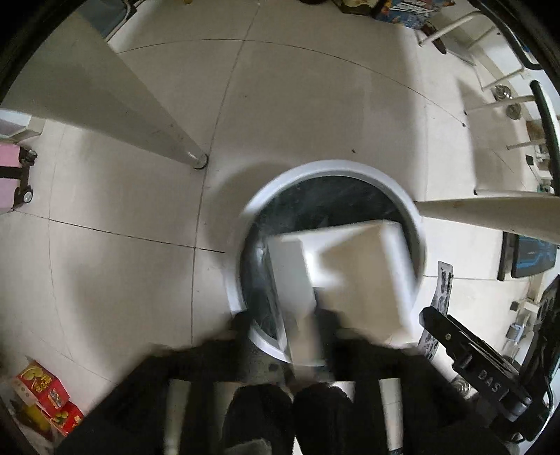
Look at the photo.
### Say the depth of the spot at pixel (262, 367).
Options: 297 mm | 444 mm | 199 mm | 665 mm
444 mm

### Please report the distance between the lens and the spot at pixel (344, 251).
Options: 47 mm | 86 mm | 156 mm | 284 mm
156 mm

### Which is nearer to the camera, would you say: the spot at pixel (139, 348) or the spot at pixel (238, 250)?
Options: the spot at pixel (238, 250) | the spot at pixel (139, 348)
the spot at pixel (238, 250)

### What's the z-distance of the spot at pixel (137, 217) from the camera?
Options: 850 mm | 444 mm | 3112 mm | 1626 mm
444 mm

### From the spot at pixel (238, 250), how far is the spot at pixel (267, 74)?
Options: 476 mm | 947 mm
476 mm

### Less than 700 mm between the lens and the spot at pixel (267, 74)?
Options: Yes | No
Yes

